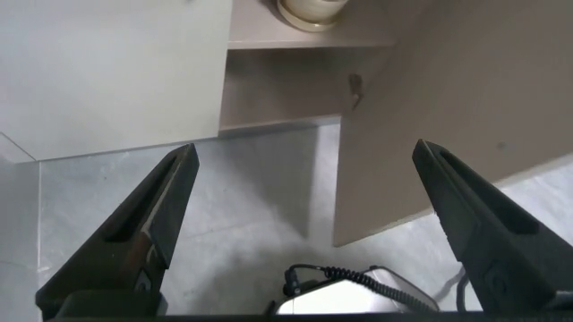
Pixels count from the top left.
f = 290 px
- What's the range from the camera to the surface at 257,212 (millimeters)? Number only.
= 789
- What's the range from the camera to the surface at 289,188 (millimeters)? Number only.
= 839
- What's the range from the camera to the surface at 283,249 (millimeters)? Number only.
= 770
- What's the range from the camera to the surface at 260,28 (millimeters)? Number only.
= 521
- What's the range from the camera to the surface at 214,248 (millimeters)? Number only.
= 725
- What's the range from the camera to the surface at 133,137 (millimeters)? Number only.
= 604
